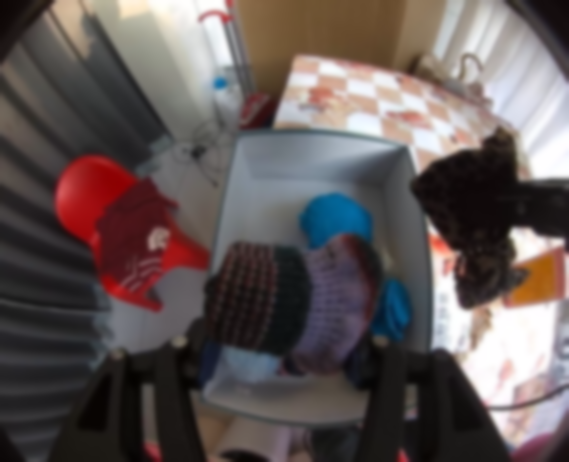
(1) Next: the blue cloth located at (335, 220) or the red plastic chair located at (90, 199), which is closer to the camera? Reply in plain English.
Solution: Of the blue cloth located at (335, 220) and the red plastic chair located at (90, 199), the lower depth value goes to the blue cloth.
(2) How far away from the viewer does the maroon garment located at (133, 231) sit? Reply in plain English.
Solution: From the lens, the maroon garment located at (133, 231) is about 56.9 centimeters away.
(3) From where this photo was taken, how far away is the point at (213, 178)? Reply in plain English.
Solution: The point at (213, 178) is at a depth of 98.9 centimeters.
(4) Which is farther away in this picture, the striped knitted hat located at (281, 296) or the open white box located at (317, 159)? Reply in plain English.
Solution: Between the striped knitted hat located at (281, 296) and the open white box located at (317, 159), the greater distance from the camera belongs to the open white box.
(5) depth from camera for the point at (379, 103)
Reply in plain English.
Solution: The depth of the point at (379, 103) is 37.8 centimeters.
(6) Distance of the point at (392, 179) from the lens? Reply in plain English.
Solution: The z-distance from the camera to the point at (392, 179) is 26.8 centimeters.
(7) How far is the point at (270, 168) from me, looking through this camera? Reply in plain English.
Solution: In camera coordinates, the point at (270, 168) has a depth of 29.5 centimeters.
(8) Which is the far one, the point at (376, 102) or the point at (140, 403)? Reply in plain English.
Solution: Ranking the point at (376, 102) and the point at (140, 403) by depth, the farther comes out as the point at (376, 102).
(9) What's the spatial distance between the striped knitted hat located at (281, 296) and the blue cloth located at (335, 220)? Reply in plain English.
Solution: The distance of the striped knitted hat located at (281, 296) from the blue cloth located at (335, 220) is about 15.8 centimeters.
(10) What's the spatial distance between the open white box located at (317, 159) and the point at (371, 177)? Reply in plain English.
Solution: Between the open white box located at (317, 159) and the point at (371, 177), the distance is 8.5 centimeters.
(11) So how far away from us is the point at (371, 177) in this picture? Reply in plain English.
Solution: The point at (371, 177) lies at roughly 29.2 centimeters from the camera.
